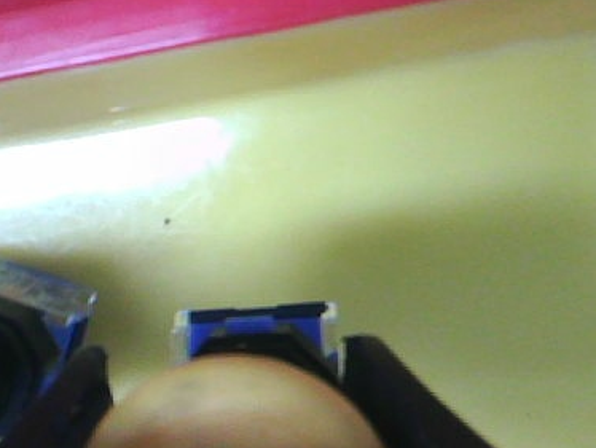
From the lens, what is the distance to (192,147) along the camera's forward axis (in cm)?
18.6

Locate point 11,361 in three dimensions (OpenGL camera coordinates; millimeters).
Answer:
(-56, -27, -152)

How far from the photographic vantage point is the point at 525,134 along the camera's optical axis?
18.5 cm

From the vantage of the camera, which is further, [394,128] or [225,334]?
[394,128]

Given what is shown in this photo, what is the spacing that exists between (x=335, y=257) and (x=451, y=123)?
1.62 inches

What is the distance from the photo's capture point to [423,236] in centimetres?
18.9

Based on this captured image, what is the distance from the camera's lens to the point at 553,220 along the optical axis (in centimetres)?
18.9

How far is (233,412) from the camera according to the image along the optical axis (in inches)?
3.31

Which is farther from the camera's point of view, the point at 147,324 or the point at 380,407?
the point at 147,324

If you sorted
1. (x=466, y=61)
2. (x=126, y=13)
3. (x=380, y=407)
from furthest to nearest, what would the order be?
(x=466, y=61) → (x=126, y=13) → (x=380, y=407)

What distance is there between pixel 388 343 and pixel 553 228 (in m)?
0.047

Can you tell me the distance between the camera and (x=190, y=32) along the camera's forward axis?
0.152 metres

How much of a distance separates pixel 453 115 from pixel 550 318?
0.053 m

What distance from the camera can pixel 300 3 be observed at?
0.151 m

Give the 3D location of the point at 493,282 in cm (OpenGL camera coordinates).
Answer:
(4.5, -1.4, -19.1)

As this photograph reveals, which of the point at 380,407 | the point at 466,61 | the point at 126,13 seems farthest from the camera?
the point at 466,61

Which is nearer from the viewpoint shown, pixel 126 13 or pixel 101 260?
pixel 126 13

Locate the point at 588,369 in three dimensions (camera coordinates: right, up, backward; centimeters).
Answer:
(6.8, -3.4, -19.5)

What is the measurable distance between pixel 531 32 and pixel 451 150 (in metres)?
0.031

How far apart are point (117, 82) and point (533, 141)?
0.312ft

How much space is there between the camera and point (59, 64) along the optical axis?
15.3cm

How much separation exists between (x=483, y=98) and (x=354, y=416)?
0.113m

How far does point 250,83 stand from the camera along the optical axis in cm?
17.8
